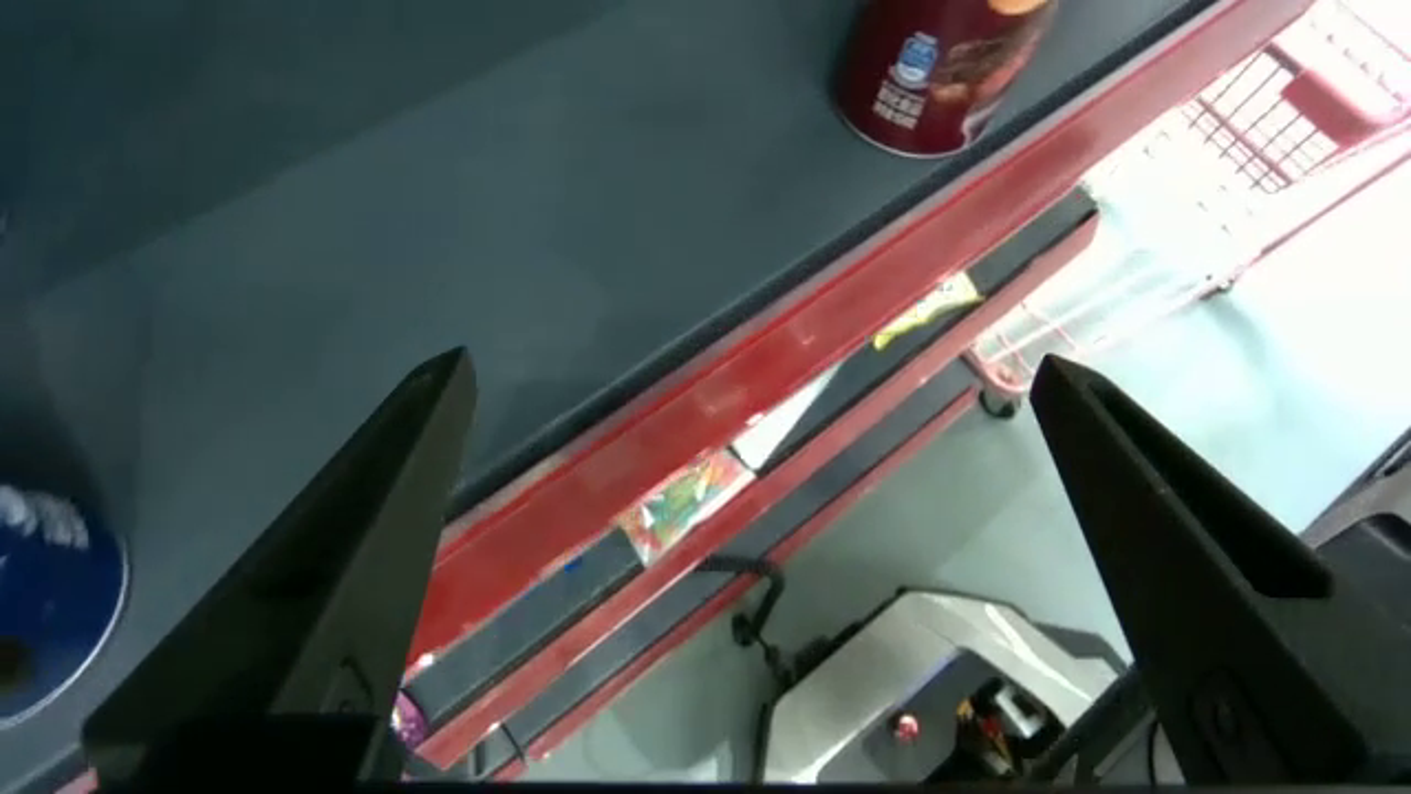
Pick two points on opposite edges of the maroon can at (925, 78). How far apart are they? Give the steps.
True size ≈ 6.0 cm
Edges: (841, 78), (1013, 78)
Size in the image = 1013 - 841 = 172 px
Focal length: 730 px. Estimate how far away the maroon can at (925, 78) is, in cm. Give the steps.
Depth = focal length × true size / size in the image = 730 × 6.0 / 172 = 25.5 cm
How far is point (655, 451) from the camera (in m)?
0.246
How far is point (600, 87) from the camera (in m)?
0.281
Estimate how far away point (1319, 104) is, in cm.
61.6
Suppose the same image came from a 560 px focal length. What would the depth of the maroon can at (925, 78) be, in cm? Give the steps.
Depth = focal length × true size / size in the image = 560 × 6.0 / 172 = 19.5 cm
